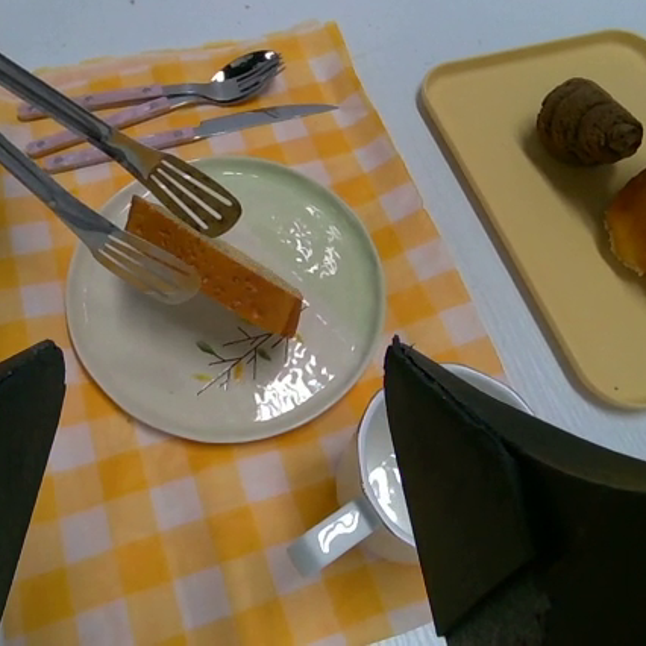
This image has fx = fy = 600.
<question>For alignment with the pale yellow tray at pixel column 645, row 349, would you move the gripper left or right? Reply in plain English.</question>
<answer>With the gripper as reference, the pale yellow tray at pixel column 645, row 349 sits to the right.</answer>
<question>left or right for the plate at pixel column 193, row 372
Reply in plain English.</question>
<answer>To bring the tool in line with the plate at pixel column 193, row 372, nudge it left.</answer>
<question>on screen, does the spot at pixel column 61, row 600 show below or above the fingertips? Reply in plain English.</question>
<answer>In the camera image, the spot at pixel column 61, row 600 is below the fingertips.</answer>
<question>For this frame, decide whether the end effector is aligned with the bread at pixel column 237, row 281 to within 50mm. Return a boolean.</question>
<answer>False</answer>
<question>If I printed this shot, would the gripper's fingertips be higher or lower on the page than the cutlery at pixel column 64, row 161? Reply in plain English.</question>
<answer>The gripper's fingertips are lower in the shot.</answer>
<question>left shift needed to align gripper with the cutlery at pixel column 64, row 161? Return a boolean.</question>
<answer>True</answer>
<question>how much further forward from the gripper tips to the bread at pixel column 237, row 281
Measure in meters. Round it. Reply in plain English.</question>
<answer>Along the gripper's pointing direction, the bread at pixel column 237, row 281 lies ahead of the fingertips by 0.13m.</answer>
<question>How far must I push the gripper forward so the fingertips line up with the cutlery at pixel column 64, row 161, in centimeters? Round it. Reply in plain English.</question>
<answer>The gripper's remaining advance to be level with the cutlery at pixel column 64, row 161 is 27cm.</answer>
